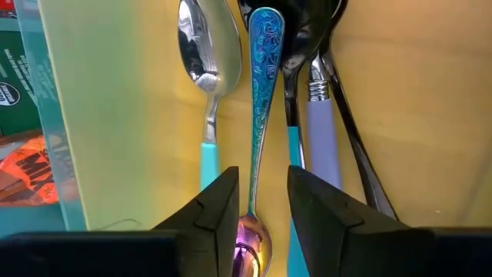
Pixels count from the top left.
Would the NumPy slice img[:, img.shape[1] // 2:] include the lavender handle at pixel <323, 138>?
A: no
B: yes
B

To keep the lavender handle at pixel <323, 138> in view, which half of the photo should you cover, the left or right?
A: left
B: right
A

